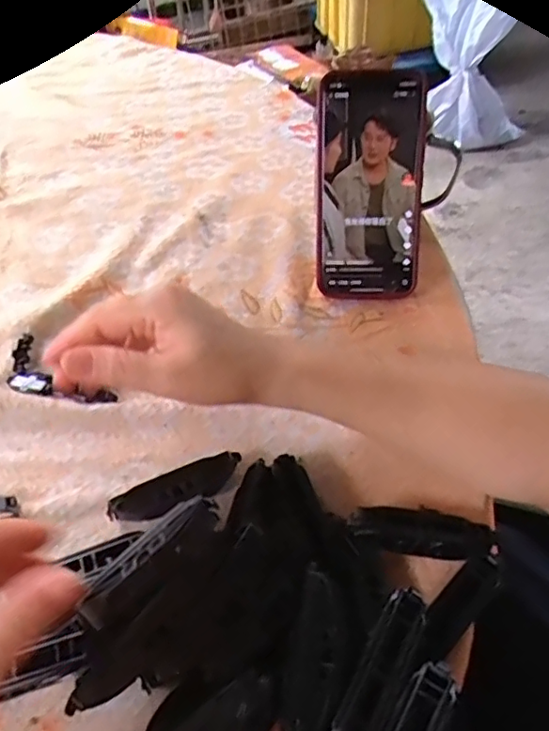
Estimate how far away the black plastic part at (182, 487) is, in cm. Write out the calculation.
Opposite edges: (107, 515), (239, 463)
Actual size across the view ≈ 8.4 cm
Size in the image = √((239 − 107)² + (515 − 463)²) = 142 px
Focal length ≈ 590 px
Distance = focal length × actual size / size in the image = 590 × 8.4 / 142 = 34.9 cm
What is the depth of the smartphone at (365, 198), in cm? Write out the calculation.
Opposite edges: (370, 69), (370, 299)
Actual size across the view ≈ 16.3 cm
Size in the image = 299 − 69 = 230 px
Distance = focal length × actual size / size in the image = 590 × 16.3 / 230 = 41.8 cm
